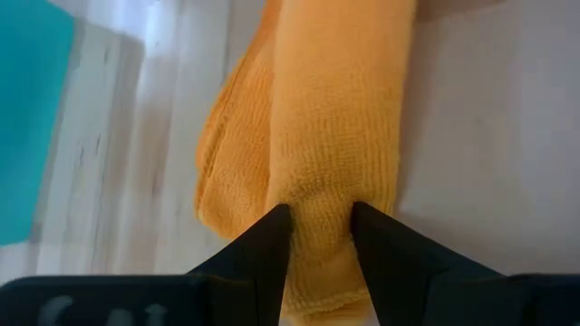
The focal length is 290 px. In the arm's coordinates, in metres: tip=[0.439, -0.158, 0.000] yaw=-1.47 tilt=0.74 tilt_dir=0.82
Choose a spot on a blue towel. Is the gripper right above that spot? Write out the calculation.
Blue towel: pixel (37, 26)
Spot straight below the gripper: (319, 217)
Gap right in the image ≈ -0.273 m
Gap up in the image ≈ 0.173 m
Image right, in the arm's axes = (cos(yaw), sin(yaw)) = (cos(-1.47), sin(-1.47)) = (0.101, -0.995)
Image up, in the arm's axes = (-sin(yaw), cos(yaw)) = (0.995, 0.101)
Move = gap right × image right + gap up × image up = -0.273 × (0.101, -0.995) + 0.173 × (0.995, 0.101) = (0.145, 0.289) m
Goal = tip + move = (0.439, -0.158) + (0.145, 0.289) = (0.584, 0.131) m
Length of the move = √(0.145² + 0.289²) = 0.323 m
Lined up (within 0.02 m)? 0.323 ≥ 0.02, so no
